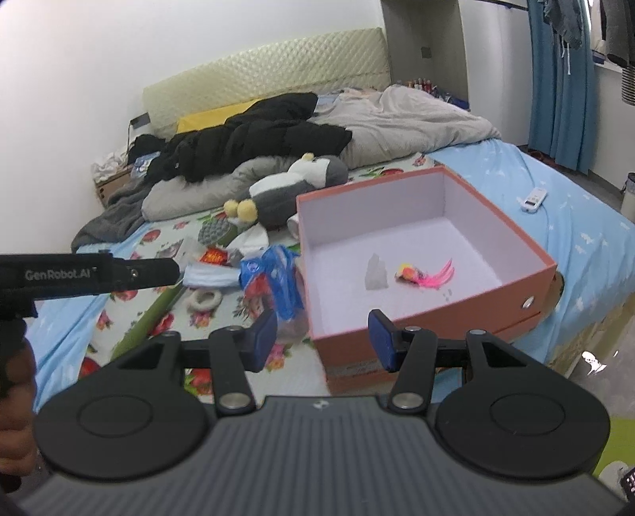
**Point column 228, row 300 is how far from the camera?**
approximately 21.1 in

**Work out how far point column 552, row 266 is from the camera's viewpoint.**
approximately 10.8 in

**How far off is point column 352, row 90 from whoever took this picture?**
approximately 54.9 in

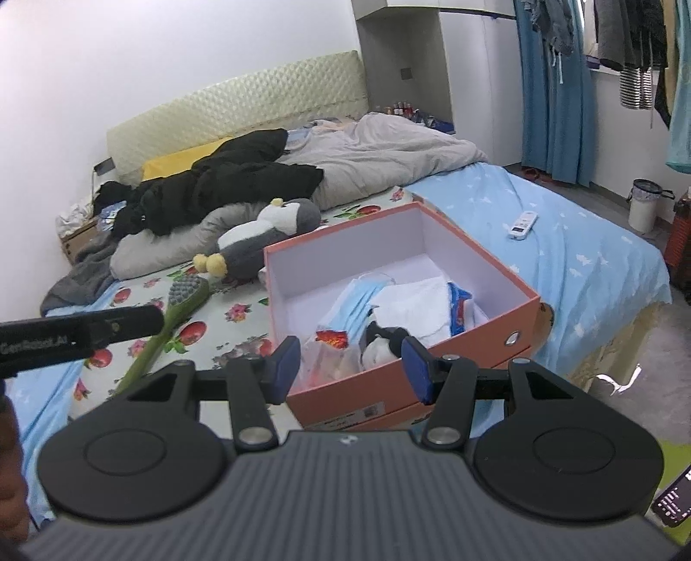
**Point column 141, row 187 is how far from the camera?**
approximately 41.8 in

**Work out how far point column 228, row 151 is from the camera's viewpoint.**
approximately 41.6 in

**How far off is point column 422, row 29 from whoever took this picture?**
approximately 67.8 in

